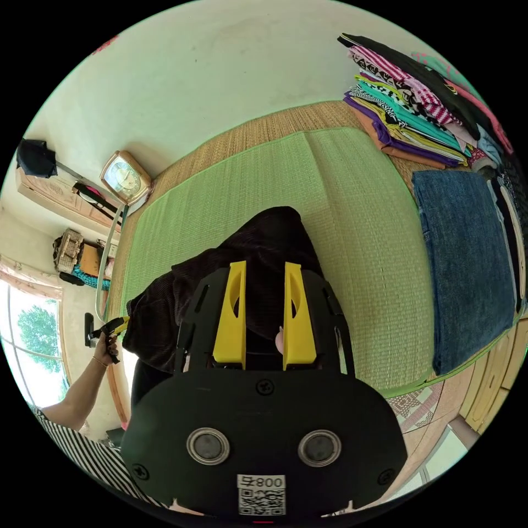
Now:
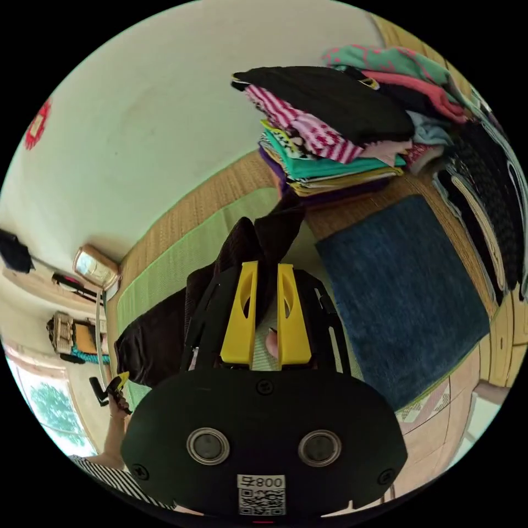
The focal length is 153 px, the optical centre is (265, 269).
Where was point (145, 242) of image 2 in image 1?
[193, 156]
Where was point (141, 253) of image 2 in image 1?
[185, 166]
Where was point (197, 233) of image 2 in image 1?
[267, 147]
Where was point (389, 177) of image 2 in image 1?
[457, 161]
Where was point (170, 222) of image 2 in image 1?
[231, 138]
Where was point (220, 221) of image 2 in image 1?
[299, 140]
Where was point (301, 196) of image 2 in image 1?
[394, 137]
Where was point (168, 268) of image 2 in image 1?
[221, 175]
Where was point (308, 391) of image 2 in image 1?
on the gripper
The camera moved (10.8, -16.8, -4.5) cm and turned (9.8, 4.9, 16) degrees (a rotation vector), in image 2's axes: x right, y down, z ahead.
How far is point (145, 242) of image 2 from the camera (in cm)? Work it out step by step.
Same point in image 1: (193, 156)
Lens distortion: too large to triangulate
Depth by eye ≈ 64.0 cm
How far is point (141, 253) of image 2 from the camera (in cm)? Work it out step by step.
Same point in image 1: (185, 166)
Lens distortion: too large to triangulate
Depth by eye ≈ 63.7 cm
